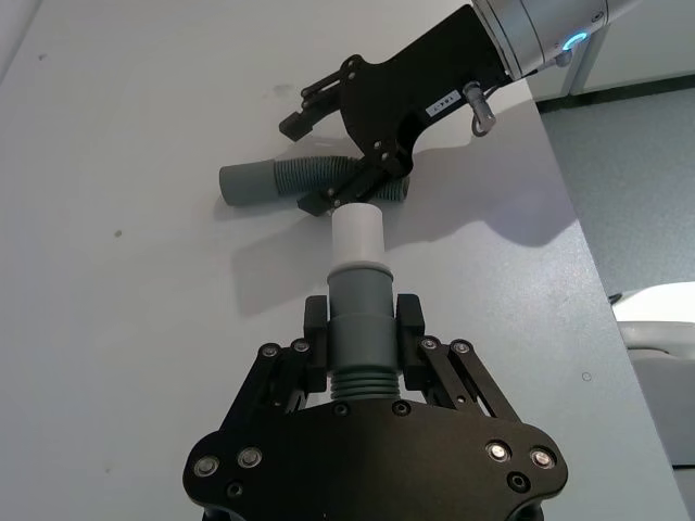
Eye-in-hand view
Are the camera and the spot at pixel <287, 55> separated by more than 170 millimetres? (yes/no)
yes
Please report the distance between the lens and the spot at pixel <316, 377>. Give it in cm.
14.9 centimetres
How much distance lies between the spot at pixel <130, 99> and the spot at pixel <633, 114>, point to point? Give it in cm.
126.5 centimetres
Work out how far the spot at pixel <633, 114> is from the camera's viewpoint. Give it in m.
1.140 metres
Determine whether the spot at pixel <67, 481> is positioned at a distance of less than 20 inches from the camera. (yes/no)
yes
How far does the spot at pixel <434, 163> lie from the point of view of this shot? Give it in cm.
29.7 centimetres
